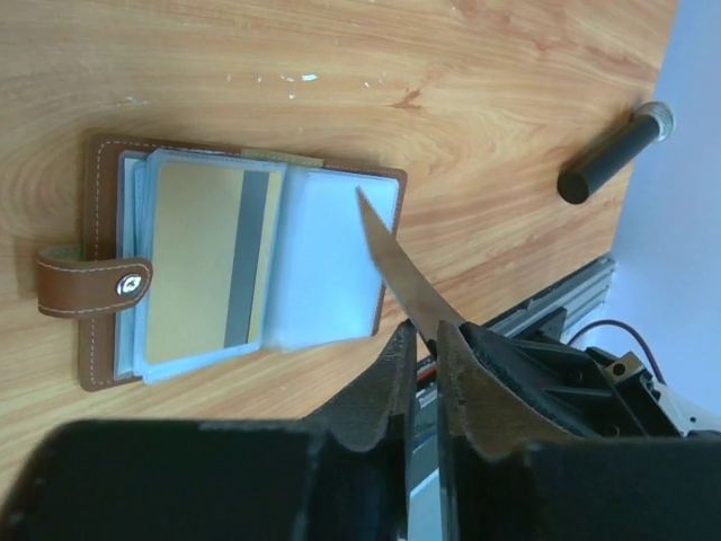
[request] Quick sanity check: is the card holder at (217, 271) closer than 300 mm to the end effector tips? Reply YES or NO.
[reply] YES
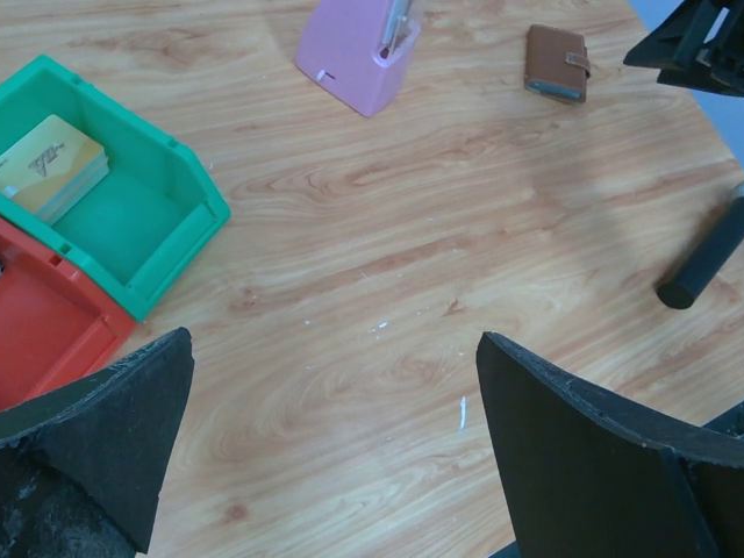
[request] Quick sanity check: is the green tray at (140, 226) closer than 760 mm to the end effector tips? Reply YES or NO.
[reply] YES
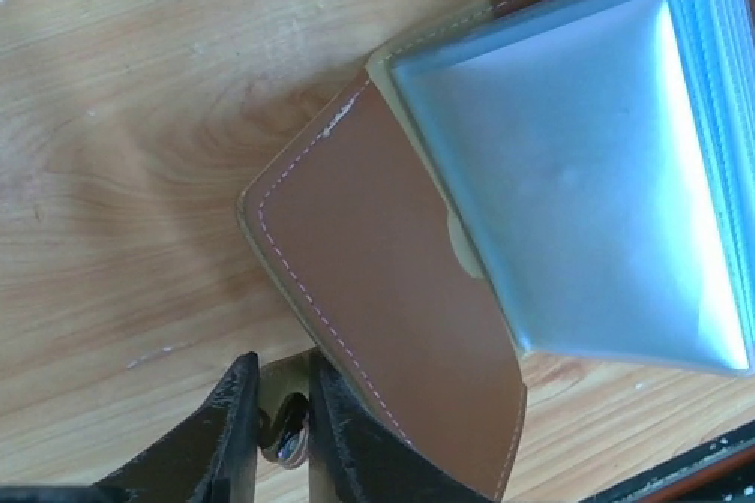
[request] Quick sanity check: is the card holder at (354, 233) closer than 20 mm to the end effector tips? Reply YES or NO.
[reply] NO
